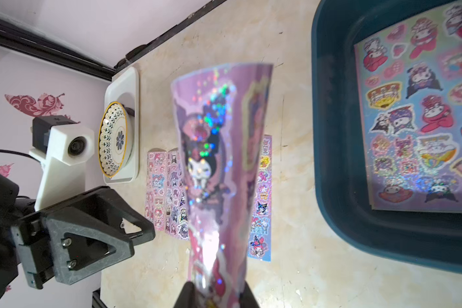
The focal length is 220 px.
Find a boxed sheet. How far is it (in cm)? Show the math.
Pixel: (427, 115)
Endpoints: (413, 16), (442, 211)
Span in pixels = √((442 − 413)² + (211 − 16)²) = 197 px
Physical span ≈ 17.3 cm
Distance from the camera = focal length × physical span / span in pixels = 220 × 17.3 / 197 = 19.3 cm
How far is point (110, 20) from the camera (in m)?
0.56
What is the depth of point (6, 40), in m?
0.59
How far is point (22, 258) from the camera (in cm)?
19.8
